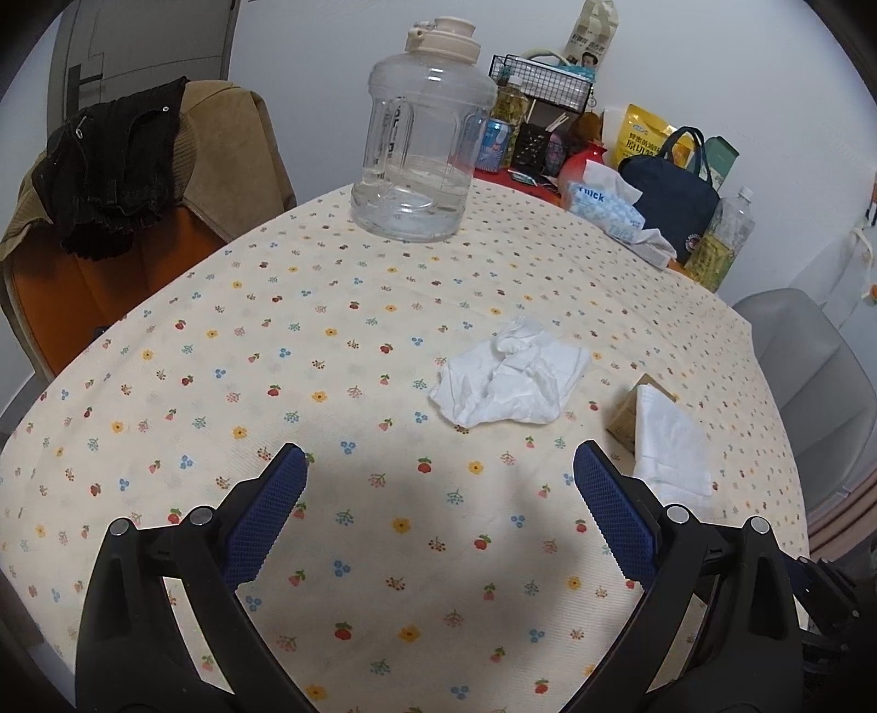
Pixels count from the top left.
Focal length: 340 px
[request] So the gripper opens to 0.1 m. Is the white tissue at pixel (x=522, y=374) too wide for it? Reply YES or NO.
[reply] NO
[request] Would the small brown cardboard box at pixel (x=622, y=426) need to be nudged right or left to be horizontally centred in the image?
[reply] left
